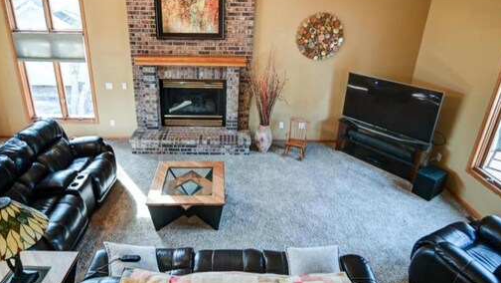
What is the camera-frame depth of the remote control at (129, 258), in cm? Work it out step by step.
Opposite edges: (119, 258), (140, 258)
Real span parallel to the image plane: about 15.3 cm
Span in pixels = 140 - 119 = 21 px
Focal length: about 330 px
Depth = focal length * real span / span in pixels = 330 * 15.3 / 21 = 240.4 cm
